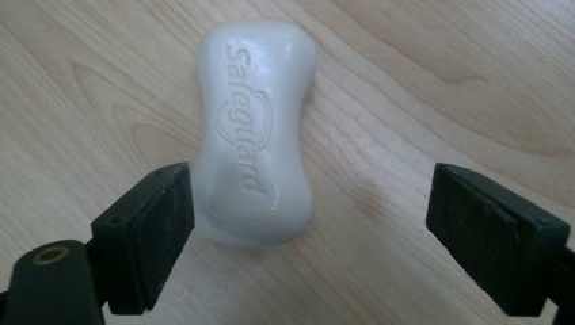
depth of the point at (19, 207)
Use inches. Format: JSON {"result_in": 5.6}
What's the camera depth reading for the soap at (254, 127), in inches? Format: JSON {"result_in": 4.3}
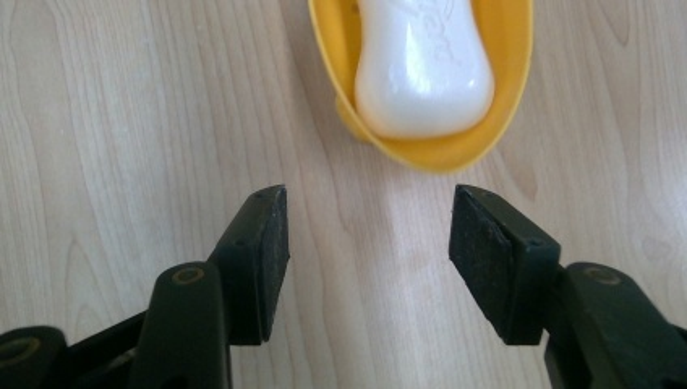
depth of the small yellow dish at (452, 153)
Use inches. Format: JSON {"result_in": 5.0}
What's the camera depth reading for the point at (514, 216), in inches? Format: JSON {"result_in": 3.1}
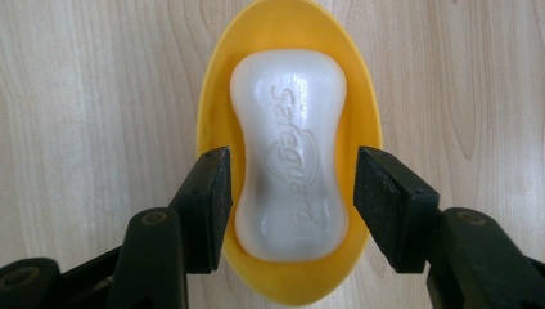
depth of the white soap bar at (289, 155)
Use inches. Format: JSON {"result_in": 4.2}
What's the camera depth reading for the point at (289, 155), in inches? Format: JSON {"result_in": 4.2}
